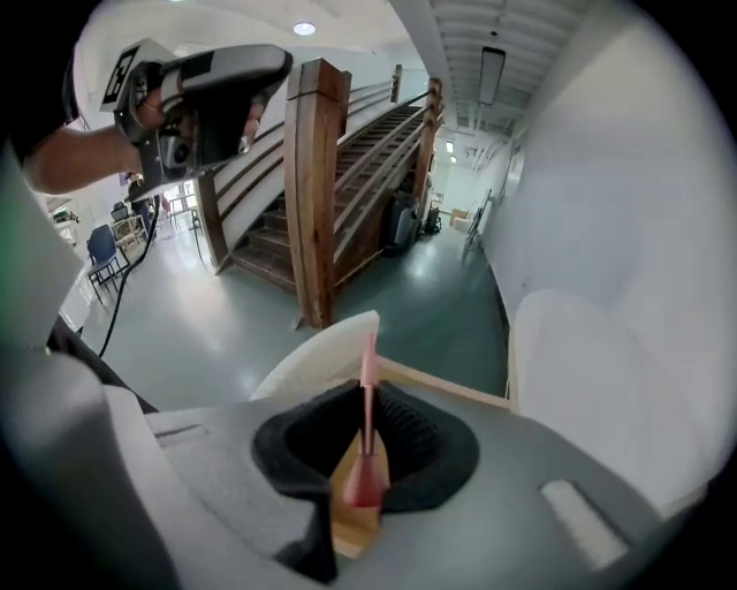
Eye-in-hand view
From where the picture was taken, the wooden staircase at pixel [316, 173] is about 0.57m away.
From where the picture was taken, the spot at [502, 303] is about 1.37m away.
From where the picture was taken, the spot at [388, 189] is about 1.55m away.
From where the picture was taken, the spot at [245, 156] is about 1.30m away.
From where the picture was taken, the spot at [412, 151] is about 1.70m away.
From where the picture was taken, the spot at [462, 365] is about 0.98m away.
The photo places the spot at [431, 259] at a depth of 2.18m.
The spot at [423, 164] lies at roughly 1.92m from the camera.
